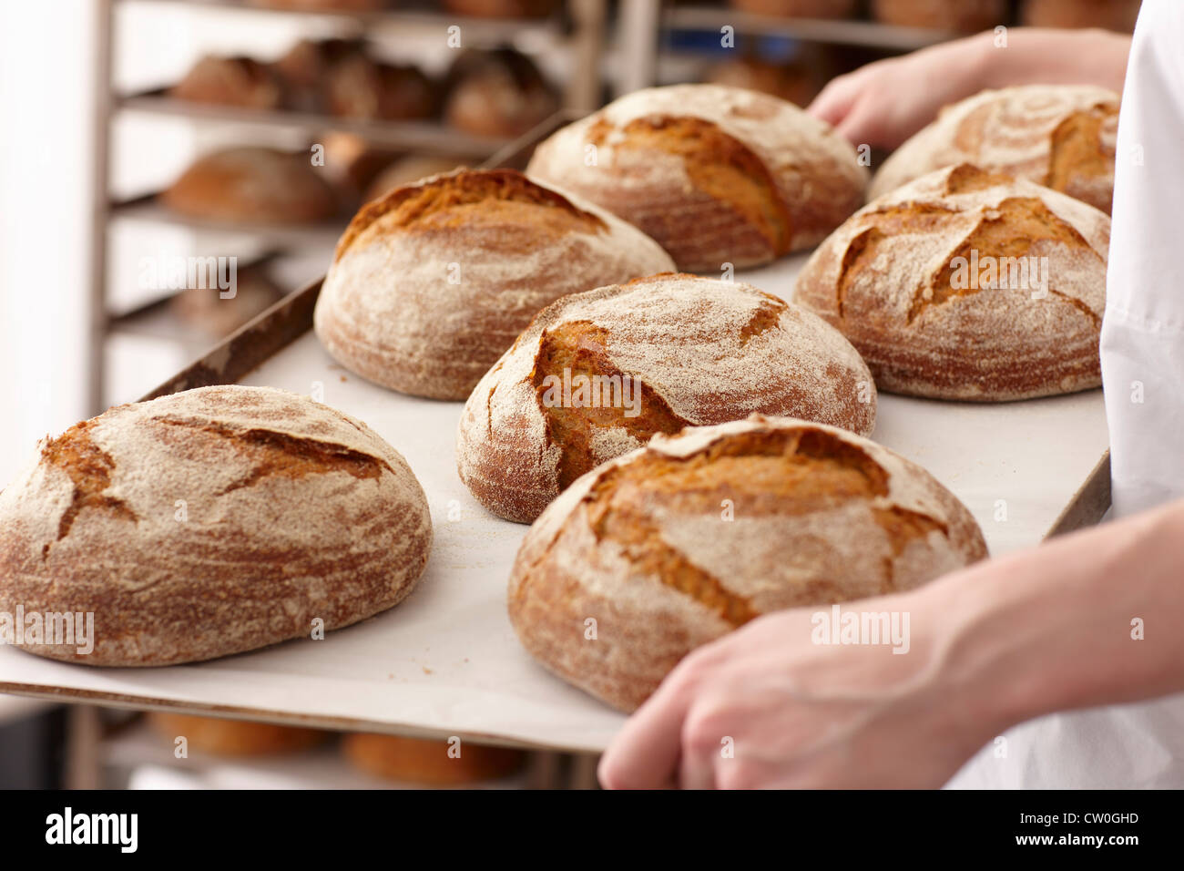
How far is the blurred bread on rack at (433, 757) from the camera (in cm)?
234.0
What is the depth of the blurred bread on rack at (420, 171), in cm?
411.3
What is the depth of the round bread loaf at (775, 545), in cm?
100.6
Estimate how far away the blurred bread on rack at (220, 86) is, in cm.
391.2
